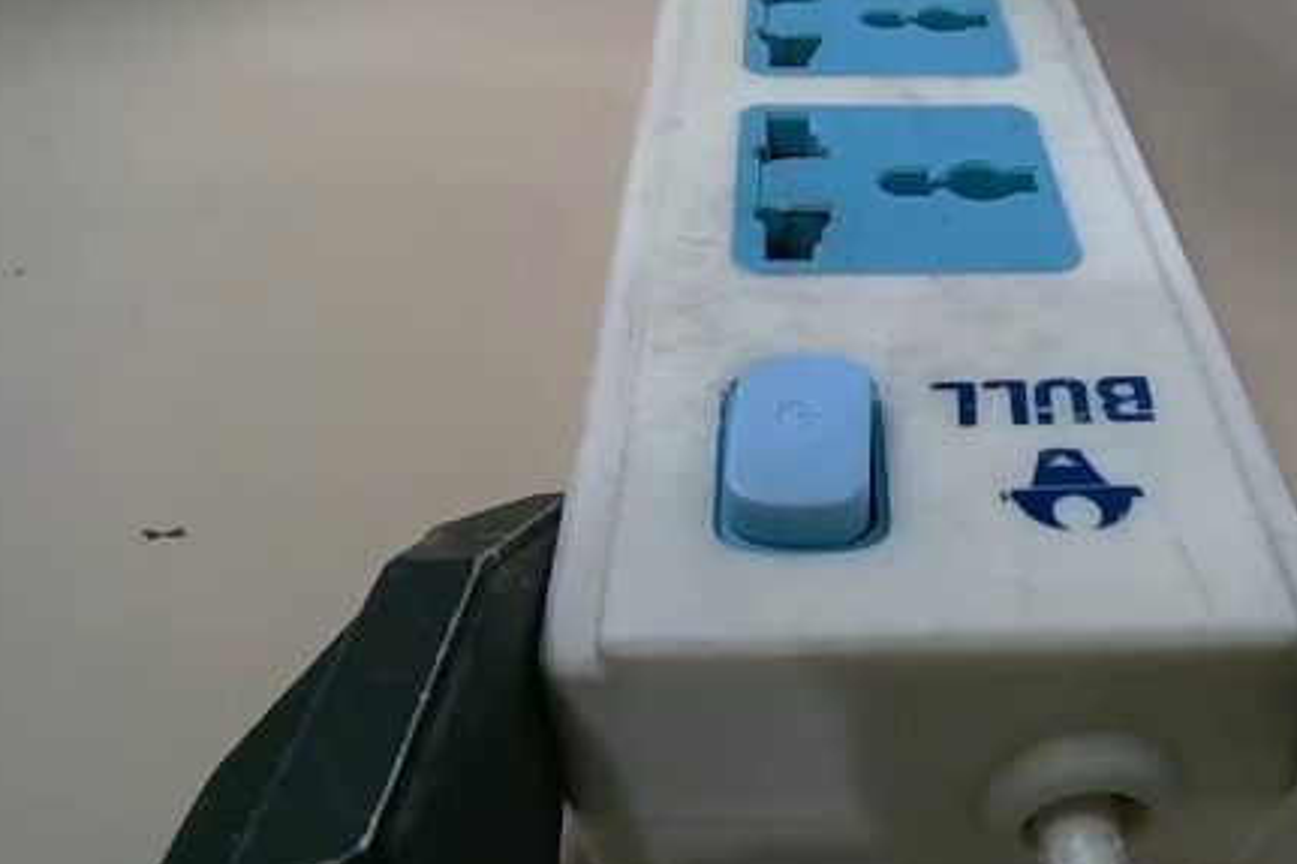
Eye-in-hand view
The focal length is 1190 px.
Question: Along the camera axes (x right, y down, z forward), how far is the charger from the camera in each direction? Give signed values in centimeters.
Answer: (0.7, 1.1, 7.8)

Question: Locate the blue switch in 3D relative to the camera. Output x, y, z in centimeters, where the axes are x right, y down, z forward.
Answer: (-0.2, -0.1, 8.5)

